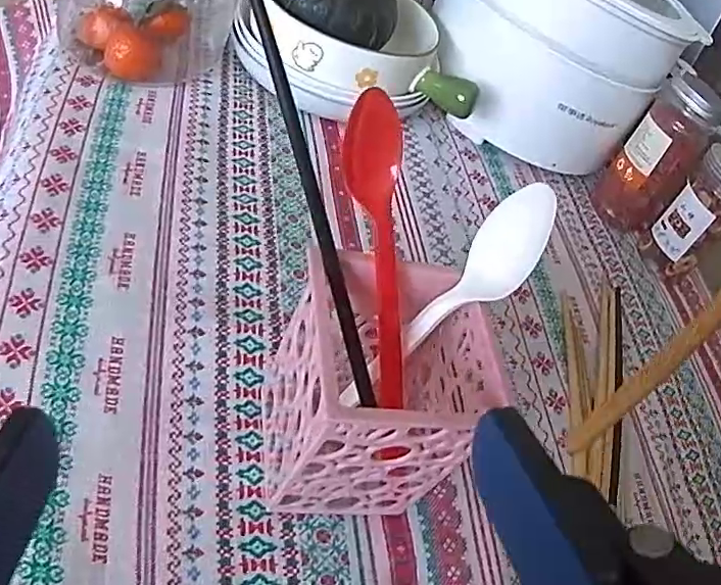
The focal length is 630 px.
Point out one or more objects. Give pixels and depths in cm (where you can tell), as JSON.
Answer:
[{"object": "black chopstick", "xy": [306, 181], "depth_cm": 22.9}, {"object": "red spoon", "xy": [378, 220], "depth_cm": 23.4}, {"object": "white spoon", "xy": [483, 262], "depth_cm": 24.0}, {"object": "glass jar", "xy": [142, 0]}, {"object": "white pot", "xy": [572, 43], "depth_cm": 43.2}, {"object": "pink holder", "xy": [381, 384], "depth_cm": 25.8}]

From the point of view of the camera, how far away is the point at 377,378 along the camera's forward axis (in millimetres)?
260

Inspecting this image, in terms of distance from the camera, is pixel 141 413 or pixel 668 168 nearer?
pixel 141 413

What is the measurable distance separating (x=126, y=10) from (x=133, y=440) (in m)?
0.296

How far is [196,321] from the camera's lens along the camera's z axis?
31.5 centimetres

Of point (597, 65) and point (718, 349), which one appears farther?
point (718, 349)

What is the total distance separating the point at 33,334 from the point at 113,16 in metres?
0.244

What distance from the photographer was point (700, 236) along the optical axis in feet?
1.548

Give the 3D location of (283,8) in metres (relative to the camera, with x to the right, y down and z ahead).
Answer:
(-0.051, -0.203, 0.415)

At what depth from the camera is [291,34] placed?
1.348ft

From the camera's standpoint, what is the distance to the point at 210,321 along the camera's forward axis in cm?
31.8

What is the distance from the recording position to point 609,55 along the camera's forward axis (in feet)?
1.422

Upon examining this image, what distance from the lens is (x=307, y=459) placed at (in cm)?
22.8

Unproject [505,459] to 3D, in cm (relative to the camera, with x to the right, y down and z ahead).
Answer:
(2.6, 2.9, 10.5)

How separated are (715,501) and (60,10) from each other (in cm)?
58.3

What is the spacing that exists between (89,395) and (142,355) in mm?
34

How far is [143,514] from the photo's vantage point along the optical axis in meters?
0.246
